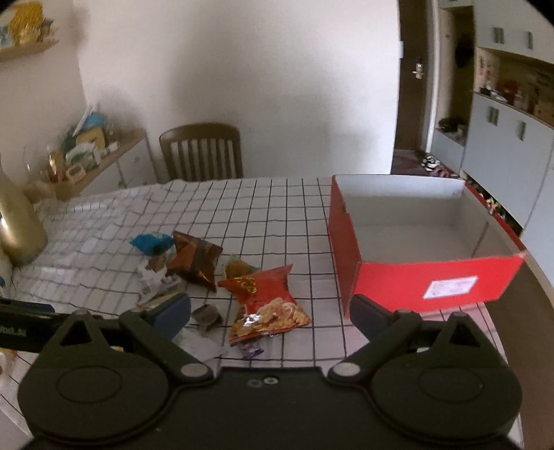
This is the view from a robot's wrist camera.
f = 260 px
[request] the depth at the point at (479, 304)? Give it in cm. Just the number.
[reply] 29.3
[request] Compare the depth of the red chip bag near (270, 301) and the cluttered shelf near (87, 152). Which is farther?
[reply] cluttered shelf
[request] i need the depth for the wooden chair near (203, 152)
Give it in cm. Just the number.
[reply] 119.9
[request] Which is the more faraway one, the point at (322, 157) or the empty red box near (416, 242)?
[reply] point at (322, 157)
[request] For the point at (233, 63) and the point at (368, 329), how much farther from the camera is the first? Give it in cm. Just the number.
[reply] 85.1
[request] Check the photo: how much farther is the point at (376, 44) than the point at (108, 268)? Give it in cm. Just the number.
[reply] 43.5
